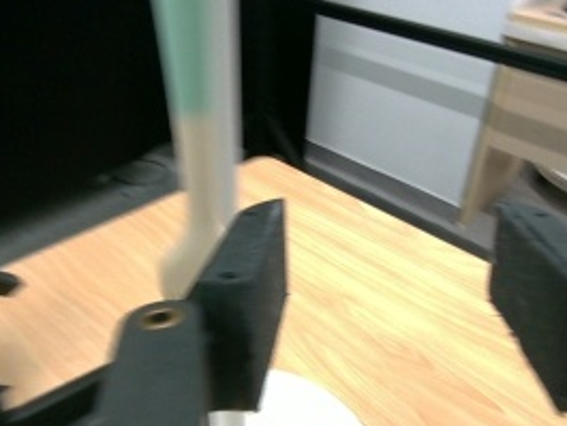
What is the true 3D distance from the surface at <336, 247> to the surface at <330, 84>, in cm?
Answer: 136 cm.
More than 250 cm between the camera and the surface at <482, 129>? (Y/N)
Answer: N.
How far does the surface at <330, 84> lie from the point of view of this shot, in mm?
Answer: 1818 mm.
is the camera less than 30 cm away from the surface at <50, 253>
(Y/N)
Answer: N.
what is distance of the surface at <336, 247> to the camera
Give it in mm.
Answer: 582 mm.
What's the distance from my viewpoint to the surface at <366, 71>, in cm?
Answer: 167 cm.
